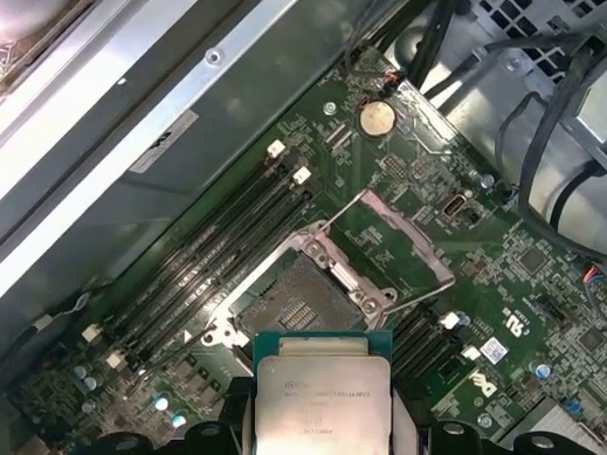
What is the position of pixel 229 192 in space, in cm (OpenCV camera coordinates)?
(-4.3, -2.1, 27.2)

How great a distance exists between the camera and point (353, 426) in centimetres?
15.0

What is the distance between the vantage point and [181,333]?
0.278m

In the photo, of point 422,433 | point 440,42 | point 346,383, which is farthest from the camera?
point 440,42

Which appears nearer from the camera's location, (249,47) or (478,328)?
(249,47)

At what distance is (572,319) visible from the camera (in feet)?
0.906

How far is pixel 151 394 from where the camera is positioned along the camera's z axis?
279mm

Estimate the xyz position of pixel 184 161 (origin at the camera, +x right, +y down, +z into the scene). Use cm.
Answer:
(-5.3, -2.9, 20.4)

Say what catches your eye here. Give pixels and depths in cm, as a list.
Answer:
- cpu (323,405): 14.9 cm
- empty socket (299,308): 27.4 cm

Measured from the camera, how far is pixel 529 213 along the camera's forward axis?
25.8cm

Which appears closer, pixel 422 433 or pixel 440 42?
pixel 422 433

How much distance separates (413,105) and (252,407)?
197 mm

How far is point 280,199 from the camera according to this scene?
27.1 cm

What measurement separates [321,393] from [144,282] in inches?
6.38

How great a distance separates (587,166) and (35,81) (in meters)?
0.355

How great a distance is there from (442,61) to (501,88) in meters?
0.040

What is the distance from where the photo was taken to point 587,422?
10.92 inches

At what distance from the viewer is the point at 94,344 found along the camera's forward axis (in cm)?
26.9
